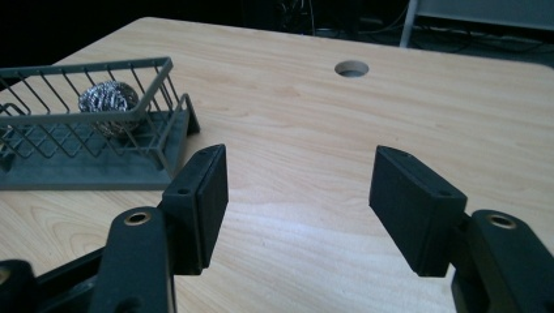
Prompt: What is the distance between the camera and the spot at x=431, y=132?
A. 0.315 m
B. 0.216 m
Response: A

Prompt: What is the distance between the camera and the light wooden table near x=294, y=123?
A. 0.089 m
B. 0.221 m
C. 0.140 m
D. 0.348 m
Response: D

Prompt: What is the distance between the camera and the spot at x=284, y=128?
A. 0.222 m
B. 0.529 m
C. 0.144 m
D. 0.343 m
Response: D

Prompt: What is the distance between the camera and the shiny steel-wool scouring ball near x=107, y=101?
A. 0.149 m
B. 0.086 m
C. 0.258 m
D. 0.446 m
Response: C

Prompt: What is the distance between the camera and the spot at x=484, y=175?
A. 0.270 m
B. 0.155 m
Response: A

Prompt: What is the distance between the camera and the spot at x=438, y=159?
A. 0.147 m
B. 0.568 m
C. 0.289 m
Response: C

